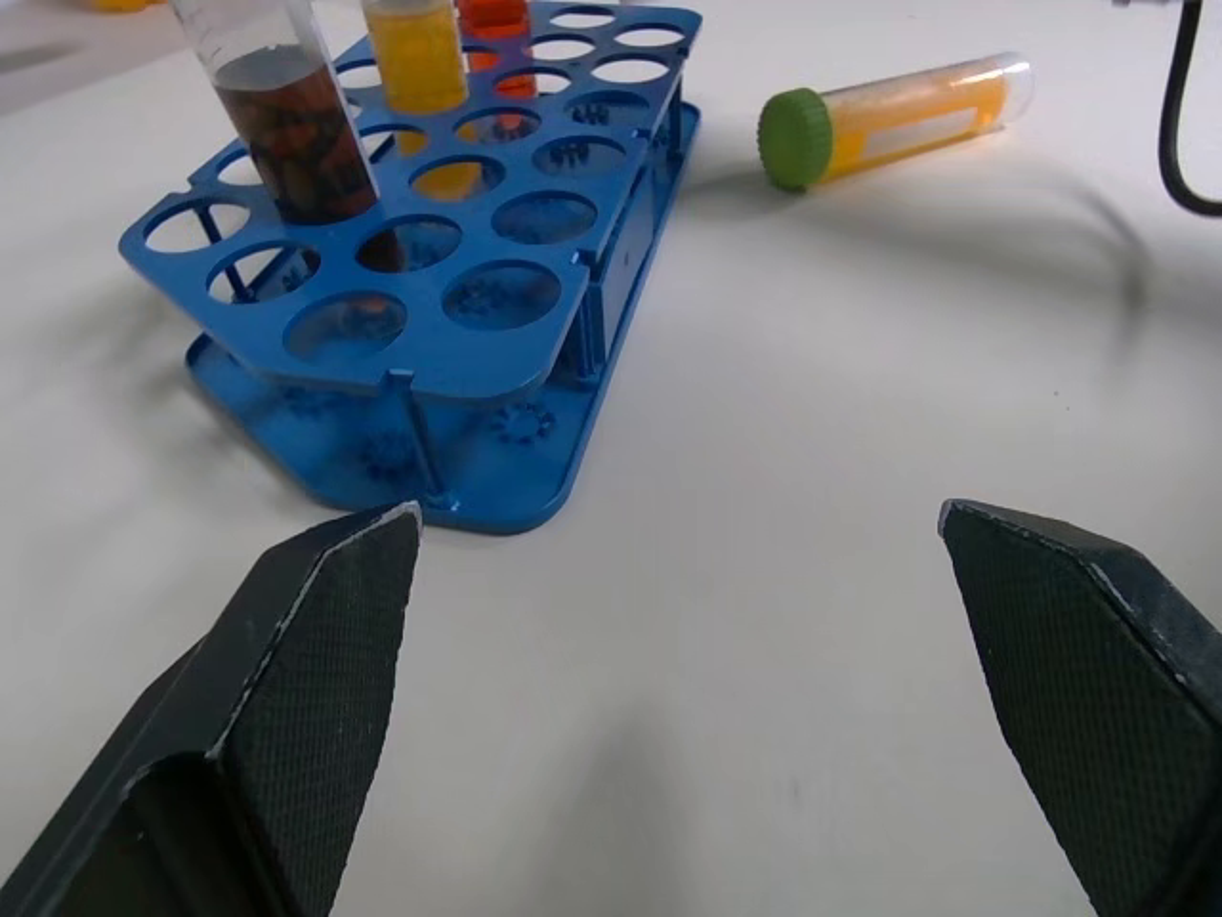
Looking at this photo, what's the depth of the yellow test tube at [816, 138]?

approximately 28.0cm

Not the length, the width: how wide is the yellow test tube at [816, 138]?

approximately 3.0cm

